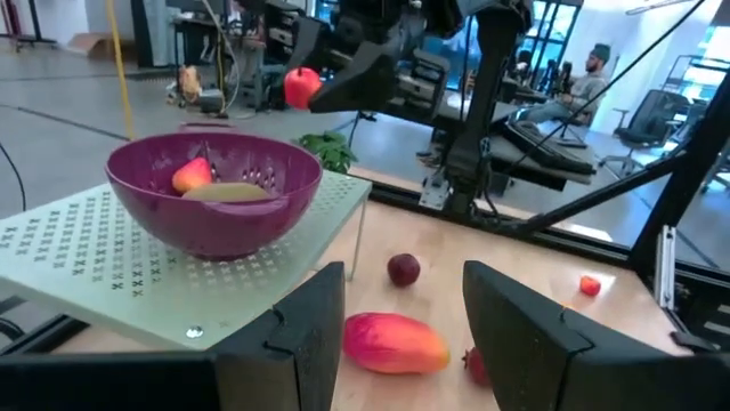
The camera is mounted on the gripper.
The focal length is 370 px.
- Tell me the distance from the viewpoint to the point at (61,183).
- 223.3 centimeters
- distance from camera to the point at (175,208)?
- 21.4 centimeters
- Tell me the distance between the camera and the point at (282,125).
- 418.6 centimeters
- How far into the scene is the point at (374,282), counting from the camera?
- 53.5 centimeters
- Could you tell me how far apart the point at (282,125) and the point at (374,282) really are?
- 392.7 centimeters
- Please determine how far apart the point at (61,183) and the point at (83,65) are.
- 389.5 centimeters
- What's the as-the-crow-flies distance from the point at (33,267) to the point at (175,208)?
- 11.4 centimeters
